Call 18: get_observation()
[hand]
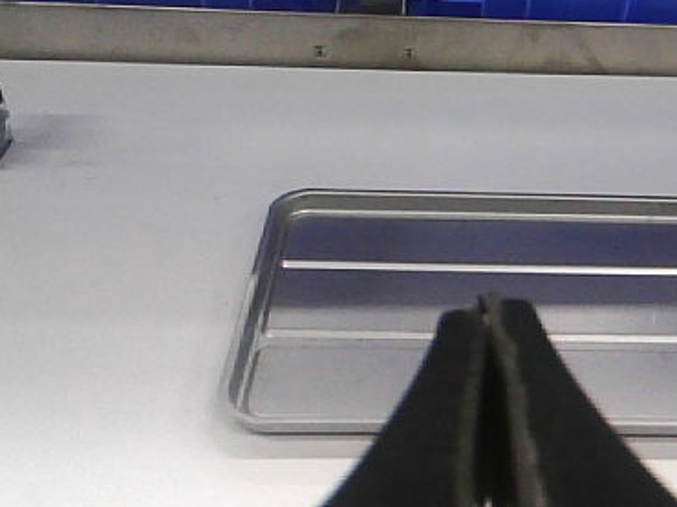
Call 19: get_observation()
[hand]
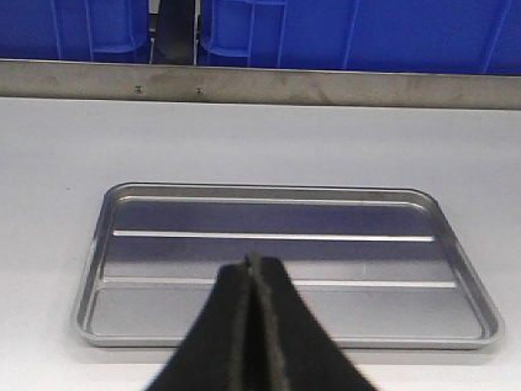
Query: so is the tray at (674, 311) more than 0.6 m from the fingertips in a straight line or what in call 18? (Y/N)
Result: N.
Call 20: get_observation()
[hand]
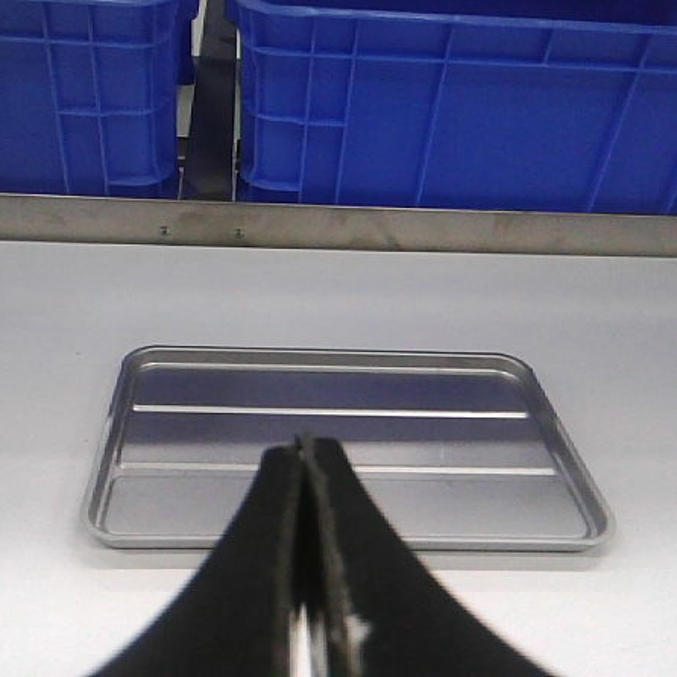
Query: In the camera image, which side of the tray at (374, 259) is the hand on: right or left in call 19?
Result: left
